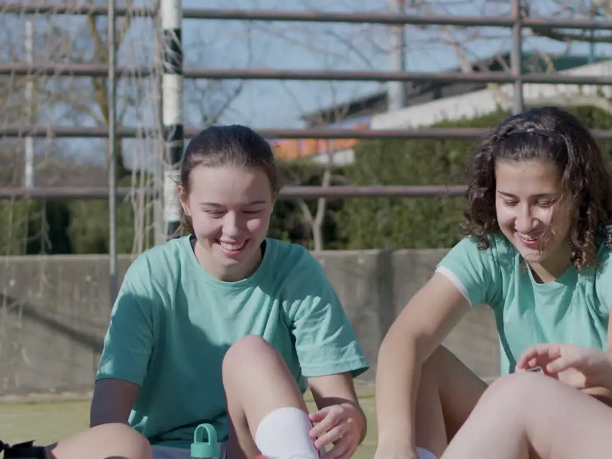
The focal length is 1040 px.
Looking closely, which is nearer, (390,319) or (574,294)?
(574,294)

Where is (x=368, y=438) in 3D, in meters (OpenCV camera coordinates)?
(0.21, 0.70, 3.50)

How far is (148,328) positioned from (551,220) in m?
0.96

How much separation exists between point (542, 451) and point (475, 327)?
9.76 feet

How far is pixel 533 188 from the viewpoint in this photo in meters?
2.37

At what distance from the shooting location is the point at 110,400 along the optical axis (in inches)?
92.0

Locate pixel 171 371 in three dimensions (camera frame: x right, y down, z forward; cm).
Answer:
(-32, 33, 245)

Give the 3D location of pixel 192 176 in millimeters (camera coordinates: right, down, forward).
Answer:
(-270, -125, 2465)

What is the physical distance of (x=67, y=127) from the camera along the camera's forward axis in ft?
14.9

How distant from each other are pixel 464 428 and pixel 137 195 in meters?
2.88

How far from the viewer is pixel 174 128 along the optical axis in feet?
14.2

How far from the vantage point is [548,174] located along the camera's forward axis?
2.38 m

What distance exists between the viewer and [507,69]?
6084 millimetres

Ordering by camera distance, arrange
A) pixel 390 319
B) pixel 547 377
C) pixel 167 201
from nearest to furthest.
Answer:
pixel 547 377 → pixel 167 201 → pixel 390 319

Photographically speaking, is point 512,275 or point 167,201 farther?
point 167,201

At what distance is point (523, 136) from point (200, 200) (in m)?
0.77

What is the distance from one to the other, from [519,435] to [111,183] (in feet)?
9.31

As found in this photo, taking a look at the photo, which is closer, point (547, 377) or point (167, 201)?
point (547, 377)

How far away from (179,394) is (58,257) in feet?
7.30

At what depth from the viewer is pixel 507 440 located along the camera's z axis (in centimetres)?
190

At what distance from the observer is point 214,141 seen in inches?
96.8

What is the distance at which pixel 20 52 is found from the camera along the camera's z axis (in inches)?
180

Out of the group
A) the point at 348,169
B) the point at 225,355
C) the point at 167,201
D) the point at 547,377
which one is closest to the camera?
the point at 547,377
